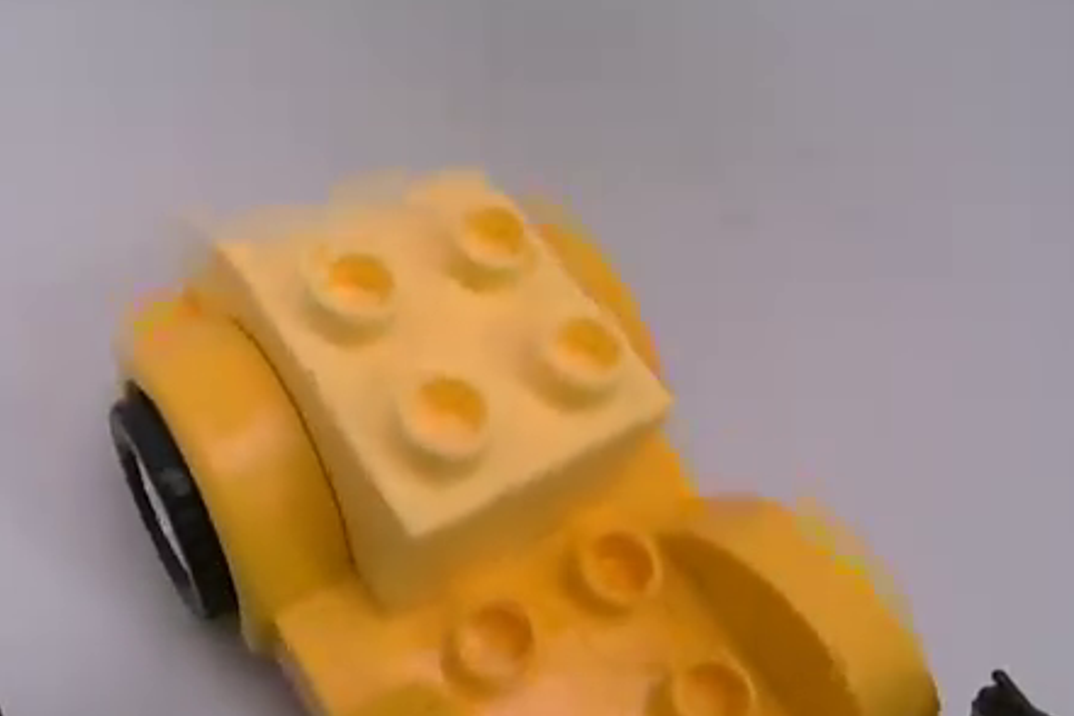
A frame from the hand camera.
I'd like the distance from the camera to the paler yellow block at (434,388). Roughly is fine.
It's about 0.09 m away.
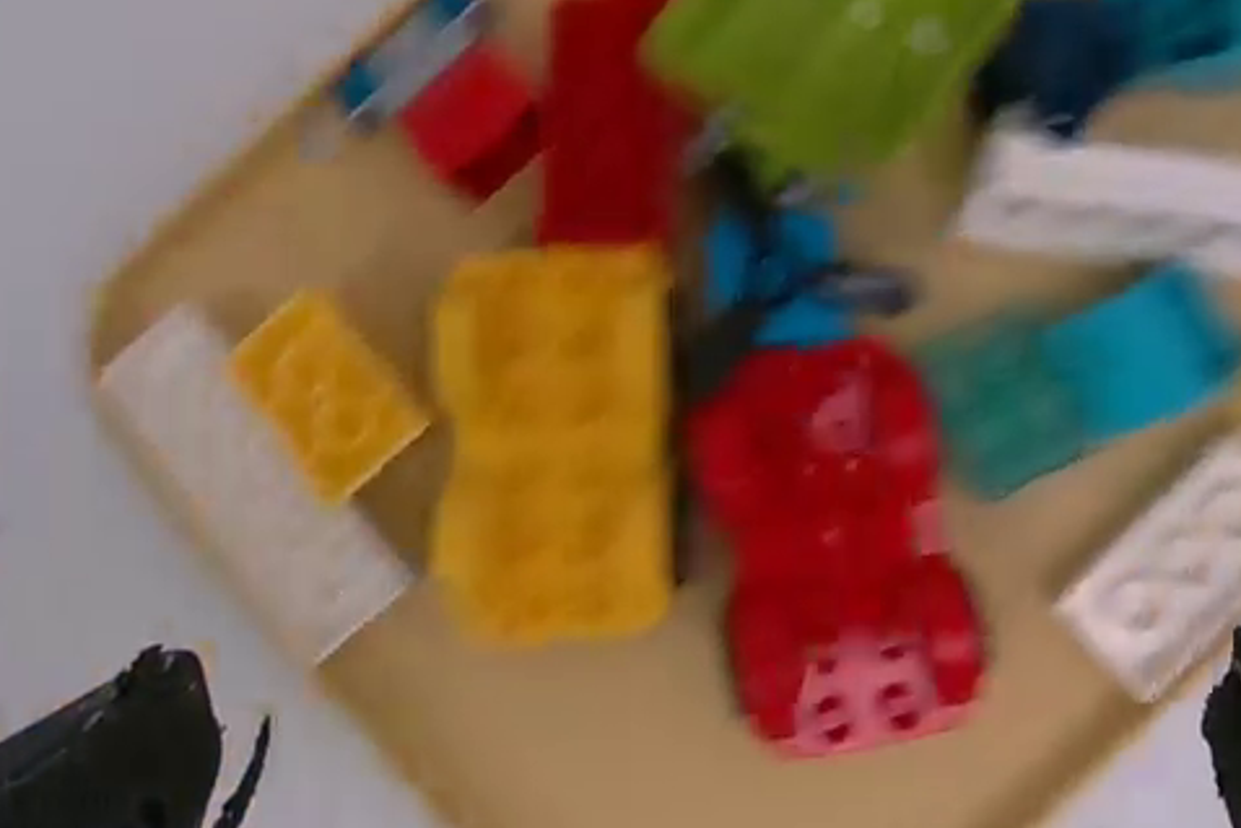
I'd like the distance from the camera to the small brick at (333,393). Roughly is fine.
It's about 0.26 m away.
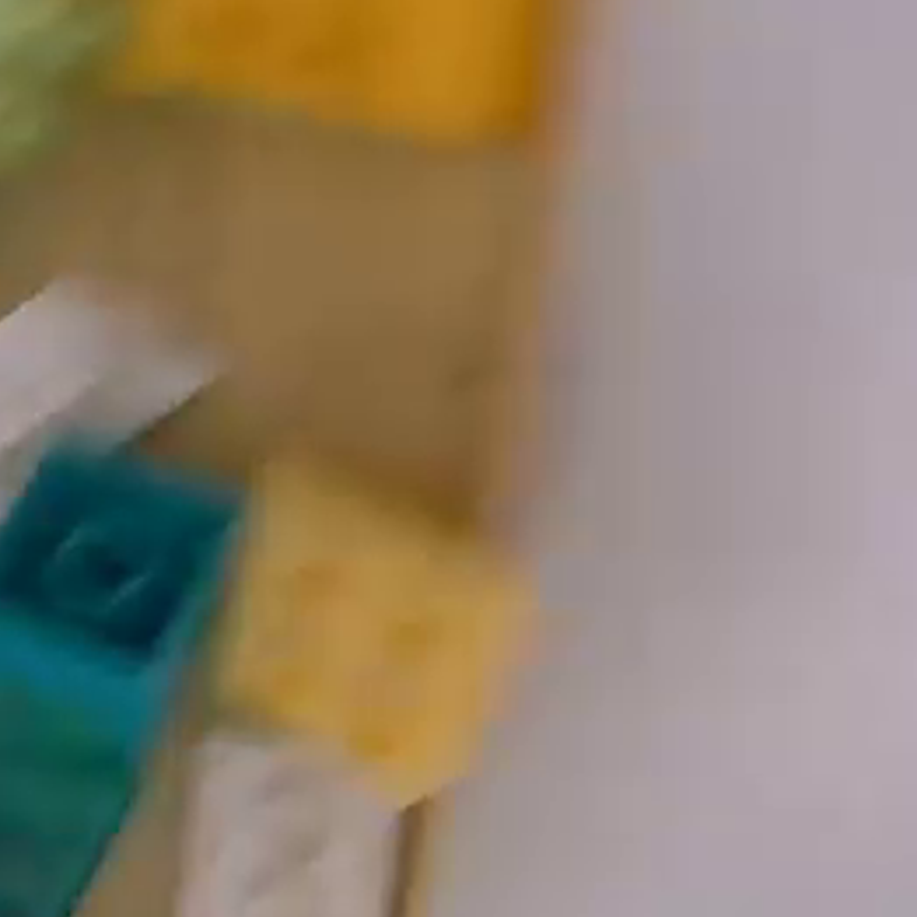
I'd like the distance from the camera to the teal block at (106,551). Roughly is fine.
It's about 0.20 m away.
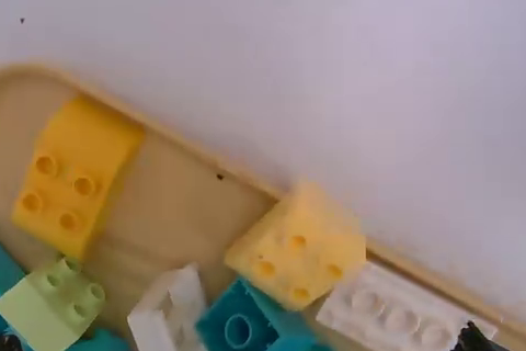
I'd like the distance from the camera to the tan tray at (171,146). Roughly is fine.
It's about 0.17 m away.
